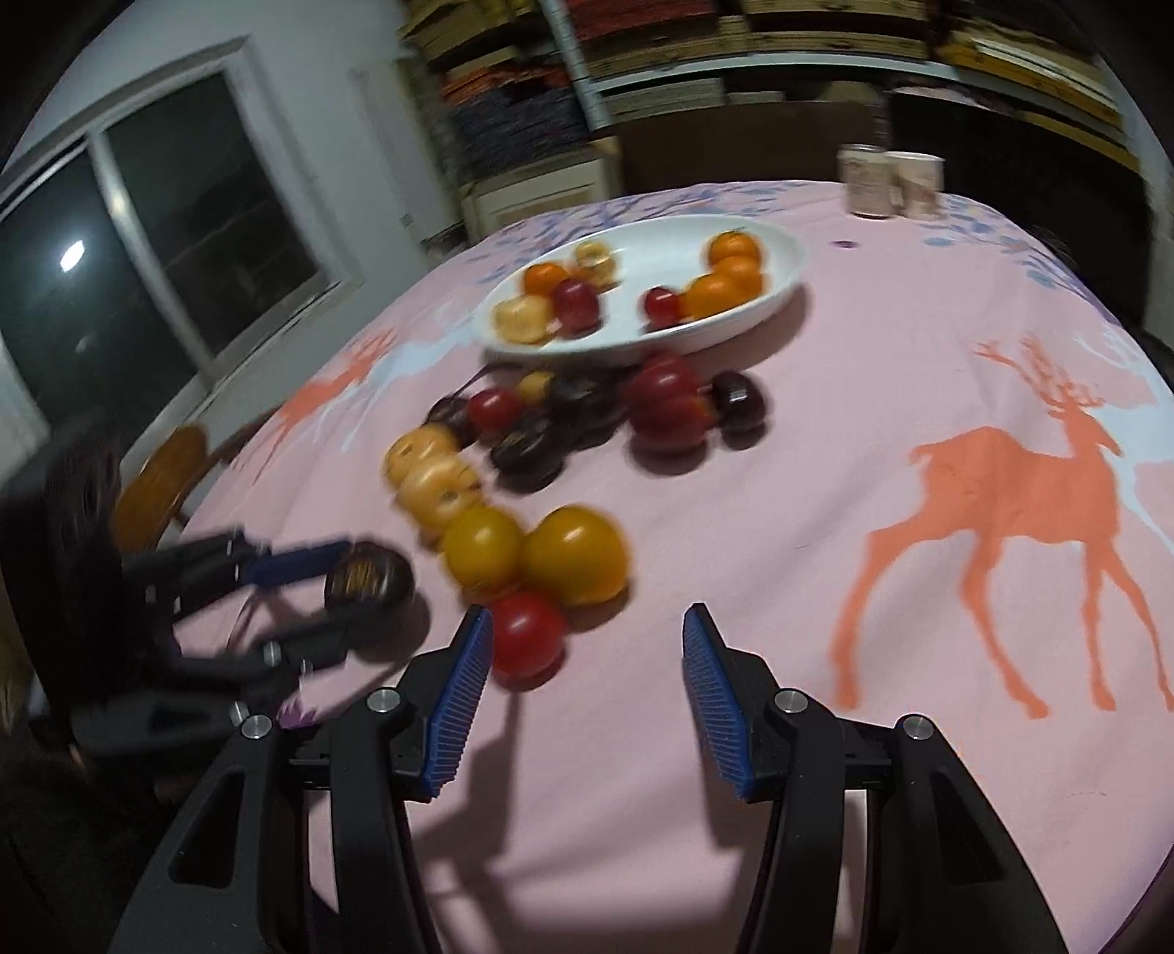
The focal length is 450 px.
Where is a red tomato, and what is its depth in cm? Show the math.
Location: (527, 621)
Edge pixels: (526, 590), (531, 677)
Apparent span = sqrt((531 - 526)^2 + (677 - 590)^2) = 87 px
Physical span: about 3.0 cm
Distance from the camera = focal length * physical span / apparent span = 450 * 3.0 / 87 = 15.5 cm
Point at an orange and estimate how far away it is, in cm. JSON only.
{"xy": [711, 293], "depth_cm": 23.5}
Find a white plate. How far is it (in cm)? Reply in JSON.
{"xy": [654, 249], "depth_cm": 37.7}
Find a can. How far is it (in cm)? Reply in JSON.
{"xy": [866, 166], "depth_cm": 33.2}
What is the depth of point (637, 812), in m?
0.107
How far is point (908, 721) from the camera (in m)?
0.064
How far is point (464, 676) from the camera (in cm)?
9.3
